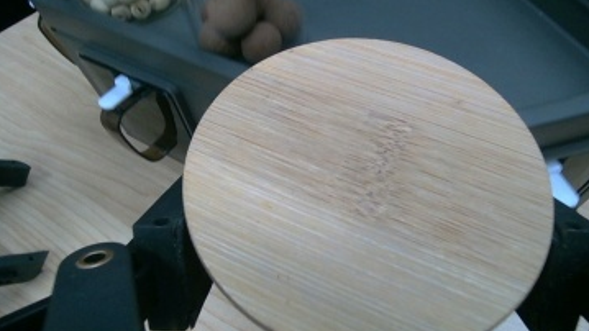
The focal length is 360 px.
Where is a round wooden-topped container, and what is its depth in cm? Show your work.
Pixel: (368, 202)
Edge pixels: (184, 196), (550, 196)
Size in the image = 550 − 184 = 366 px
Physical size ≈ 6.8 cm
Depth = focal length × physical size ÷ size in the image = 360 × 6.8 ÷ 366 = 6.7 cm
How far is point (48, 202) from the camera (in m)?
0.292
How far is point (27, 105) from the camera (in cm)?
36.1
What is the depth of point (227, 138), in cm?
7.1
